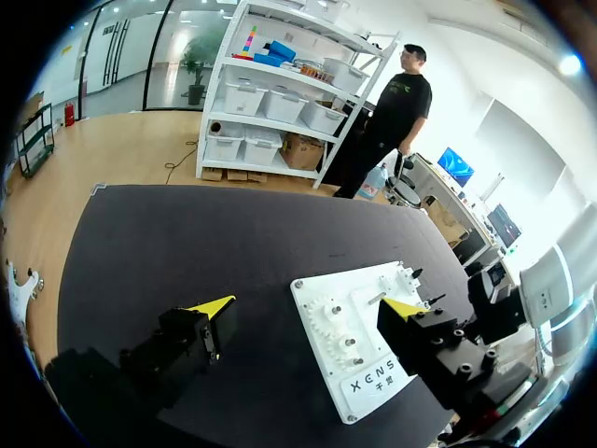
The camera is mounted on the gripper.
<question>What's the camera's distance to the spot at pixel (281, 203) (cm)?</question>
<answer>42.2 cm.</answer>
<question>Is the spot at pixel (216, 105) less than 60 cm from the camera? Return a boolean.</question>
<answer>False</answer>
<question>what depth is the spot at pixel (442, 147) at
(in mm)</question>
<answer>2202 mm.</answer>
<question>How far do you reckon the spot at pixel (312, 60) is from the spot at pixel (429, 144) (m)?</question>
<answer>2.182 m.</answer>
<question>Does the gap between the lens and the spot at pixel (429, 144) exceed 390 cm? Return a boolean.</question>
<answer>False</answer>
